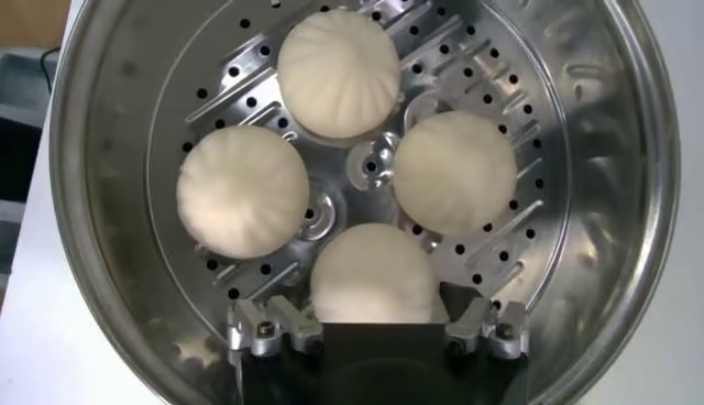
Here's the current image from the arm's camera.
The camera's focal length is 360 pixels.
How wide is the pleated cream-white bun at [243, 188], so I know how far to open the claw in centimetres?
In reality, the pleated cream-white bun at [243, 188] is 7.2 cm wide.

How far is the pleated cream-white bun at [243, 188] from where the picture was taken in centimetres?
Relative to the camera, the pleated cream-white bun at [243, 188] sits at a depth of 19.3 cm.

